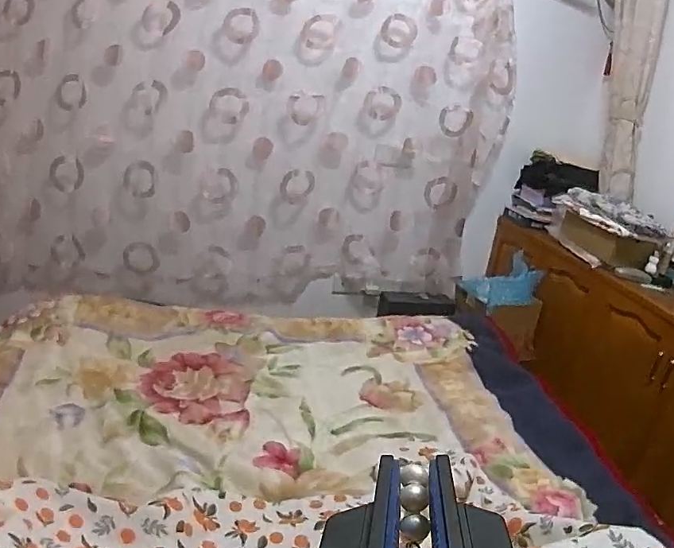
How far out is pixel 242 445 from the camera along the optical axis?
34.42 inches

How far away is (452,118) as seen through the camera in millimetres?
2003

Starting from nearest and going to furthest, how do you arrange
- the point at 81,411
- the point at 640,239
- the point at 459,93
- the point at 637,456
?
the point at 81,411 → the point at 637,456 → the point at 640,239 → the point at 459,93

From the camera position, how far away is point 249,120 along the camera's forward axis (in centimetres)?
186.1

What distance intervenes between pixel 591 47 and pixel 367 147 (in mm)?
1259

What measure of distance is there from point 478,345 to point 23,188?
183.8 cm

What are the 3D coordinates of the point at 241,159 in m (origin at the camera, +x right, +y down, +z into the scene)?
(-0.390, -0.462, 1.908)

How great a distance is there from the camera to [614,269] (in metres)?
1.578

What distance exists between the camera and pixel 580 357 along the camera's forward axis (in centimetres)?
163.9

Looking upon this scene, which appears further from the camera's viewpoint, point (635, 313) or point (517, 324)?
point (517, 324)

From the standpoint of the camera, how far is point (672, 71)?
1663 millimetres

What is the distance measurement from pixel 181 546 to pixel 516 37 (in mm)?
2242

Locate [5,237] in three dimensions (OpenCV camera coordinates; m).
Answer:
(-1.416, -0.212, 1.734)

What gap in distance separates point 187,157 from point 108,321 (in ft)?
2.858

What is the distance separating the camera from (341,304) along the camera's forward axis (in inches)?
87.62

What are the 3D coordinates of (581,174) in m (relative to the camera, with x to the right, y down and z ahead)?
(1.065, -0.478, 1.964)

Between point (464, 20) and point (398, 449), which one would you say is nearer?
point (398, 449)

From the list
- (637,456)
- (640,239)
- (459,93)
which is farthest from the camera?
(459,93)

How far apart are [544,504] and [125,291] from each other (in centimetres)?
179.1

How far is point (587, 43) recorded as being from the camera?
6.565ft

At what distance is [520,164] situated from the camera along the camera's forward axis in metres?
2.178

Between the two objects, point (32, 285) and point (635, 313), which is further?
point (32, 285)

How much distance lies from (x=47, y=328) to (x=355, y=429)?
2.636 ft
